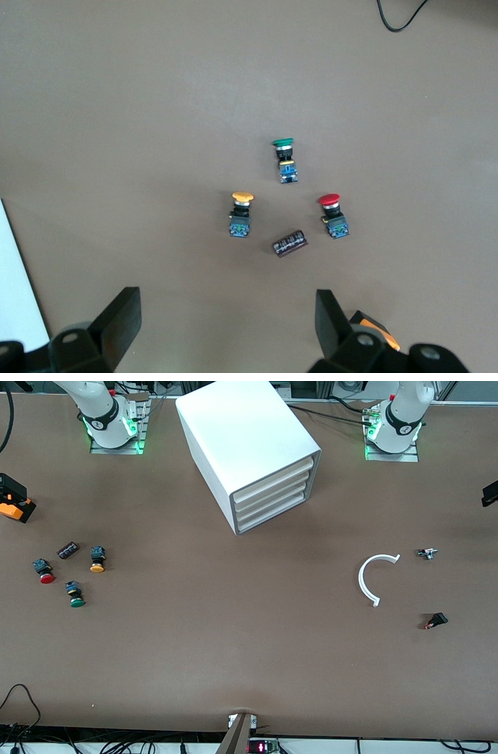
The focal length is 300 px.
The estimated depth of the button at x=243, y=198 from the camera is 21.4 inches.
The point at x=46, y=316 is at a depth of 24.0 inches.
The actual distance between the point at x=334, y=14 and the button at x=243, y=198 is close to 14.2 inches.
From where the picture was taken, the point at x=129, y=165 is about 22.2 inches away.
